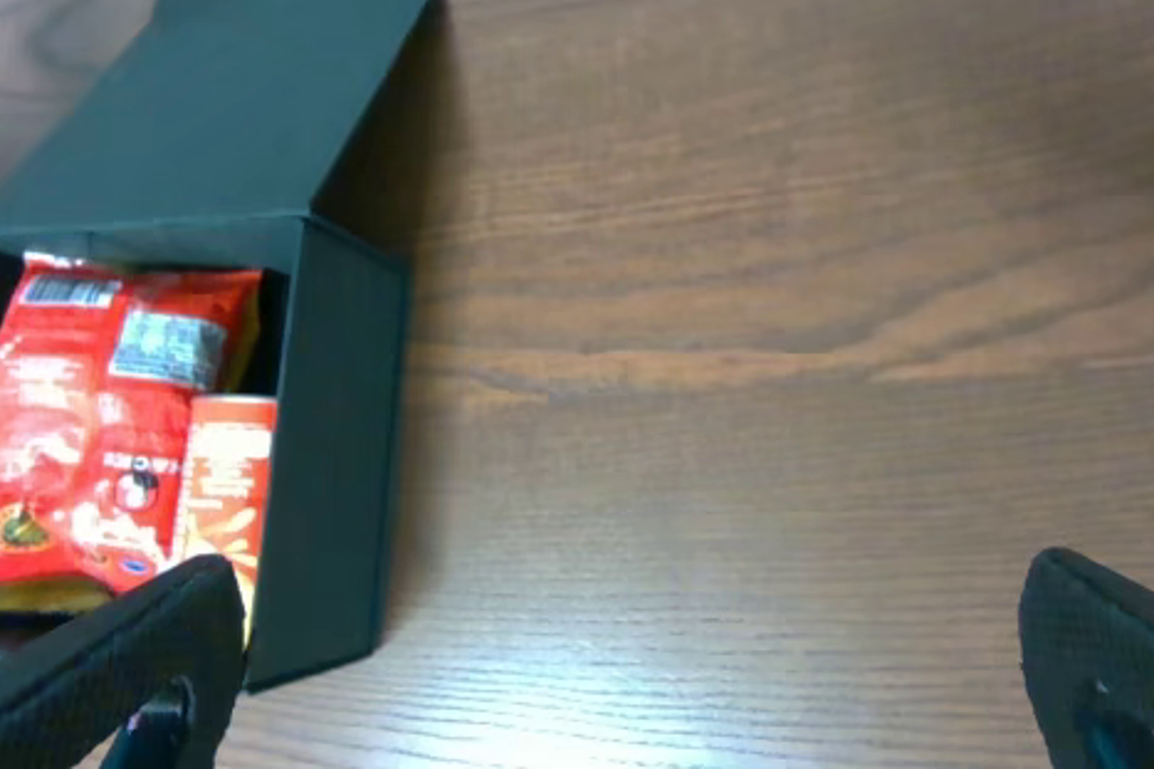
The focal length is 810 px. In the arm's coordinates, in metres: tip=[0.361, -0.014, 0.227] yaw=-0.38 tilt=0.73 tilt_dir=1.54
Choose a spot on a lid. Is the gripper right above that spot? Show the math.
Lid: at (201, 137)
Spot straight below the gripper: (796, 554)
Offset right in the picture ≈ -0.259 m
Offset up in the picture ≈ 0.184 m
Picture right, in the arm's axes = (cos(yaw), sin(yaw)) = (cos(-0.38), sin(-0.38)) = (0.929, -0.371)
Picture up, in the arm's axes = (-sin(yaw), cos(yaw)) = (0.371, 0.929)
Move = offset right · picture right + offset up · picture up = -0.259 · (0.929, -0.371) + 0.184 · (0.371, 0.929) = (-0.172, 0.267) m
Goal = tip + move = (0.361, -0.014) + (-0.172, 0.267) = (0.189, 0.253) m
Distance to move = √((-0.172)² + 0.267²) = 0.318 m
Lined up (within 0.02 m)? 0.318 ≥ 0.02, so no
